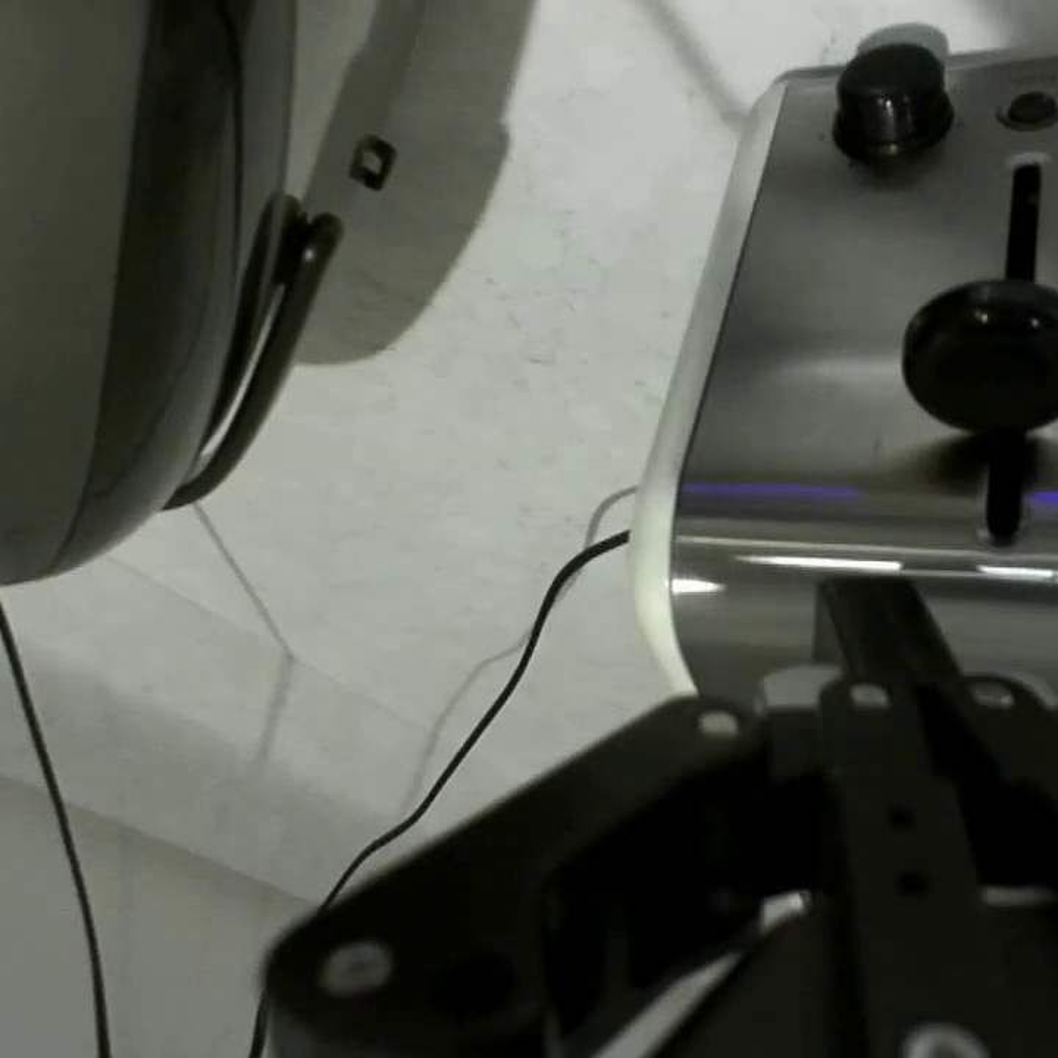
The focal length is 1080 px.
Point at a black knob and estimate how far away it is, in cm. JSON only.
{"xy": [889, 90], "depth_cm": 25.4}
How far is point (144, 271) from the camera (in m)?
0.186
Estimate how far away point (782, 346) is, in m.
0.239
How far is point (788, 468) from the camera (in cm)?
22.3
